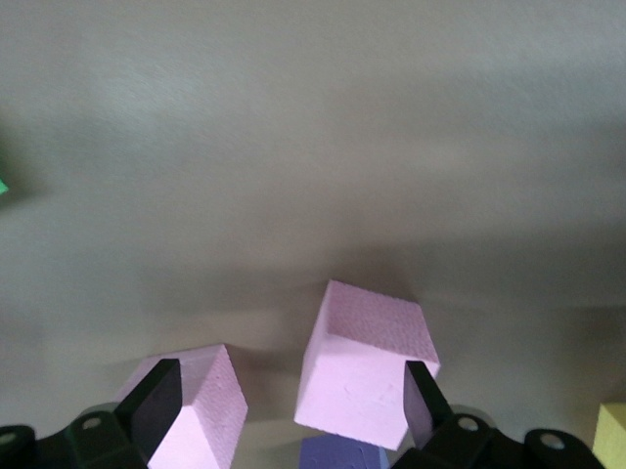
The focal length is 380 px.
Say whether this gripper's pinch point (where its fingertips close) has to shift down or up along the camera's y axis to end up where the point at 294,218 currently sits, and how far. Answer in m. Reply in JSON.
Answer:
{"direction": "up", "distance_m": 0.075}

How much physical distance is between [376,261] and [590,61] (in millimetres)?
154

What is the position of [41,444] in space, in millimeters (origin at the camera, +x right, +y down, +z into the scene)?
(-74, 55, 101)

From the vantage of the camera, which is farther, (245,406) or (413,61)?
(245,406)

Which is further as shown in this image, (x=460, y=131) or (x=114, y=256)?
(x=114, y=256)

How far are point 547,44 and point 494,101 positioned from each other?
3.5 cm

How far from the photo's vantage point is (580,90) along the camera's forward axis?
0.648 feet

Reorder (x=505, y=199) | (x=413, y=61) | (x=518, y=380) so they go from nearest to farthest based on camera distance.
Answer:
(x=413, y=61) < (x=505, y=199) < (x=518, y=380)

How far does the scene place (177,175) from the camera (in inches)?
9.03

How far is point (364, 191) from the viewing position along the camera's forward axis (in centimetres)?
22.4

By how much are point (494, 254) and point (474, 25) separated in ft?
0.419

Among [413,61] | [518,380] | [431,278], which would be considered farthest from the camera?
[518,380]

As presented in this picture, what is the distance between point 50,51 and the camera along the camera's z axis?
0.211 m

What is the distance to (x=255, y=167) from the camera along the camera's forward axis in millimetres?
224

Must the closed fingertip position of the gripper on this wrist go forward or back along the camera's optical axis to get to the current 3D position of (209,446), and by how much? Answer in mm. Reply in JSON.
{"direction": "forward", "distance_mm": 56}

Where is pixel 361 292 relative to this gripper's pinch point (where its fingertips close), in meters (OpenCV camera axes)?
(0.039, -0.028, 0.075)

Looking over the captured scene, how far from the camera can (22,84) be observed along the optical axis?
0.218 m

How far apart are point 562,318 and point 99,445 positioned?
259mm

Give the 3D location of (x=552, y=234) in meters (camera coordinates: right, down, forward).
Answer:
(0.140, -0.003, 0.224)

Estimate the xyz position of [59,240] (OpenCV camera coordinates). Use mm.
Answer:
(-171, 1, 250)

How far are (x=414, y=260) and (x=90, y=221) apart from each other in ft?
0.686

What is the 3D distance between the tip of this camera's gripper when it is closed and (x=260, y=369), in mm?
117

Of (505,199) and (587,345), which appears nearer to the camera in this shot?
(505,199)

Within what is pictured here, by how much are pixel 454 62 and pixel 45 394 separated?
1.222 ft

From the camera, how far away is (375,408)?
20.3cm

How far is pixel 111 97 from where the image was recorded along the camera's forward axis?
0.217 metres

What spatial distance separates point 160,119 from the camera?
21.9cm
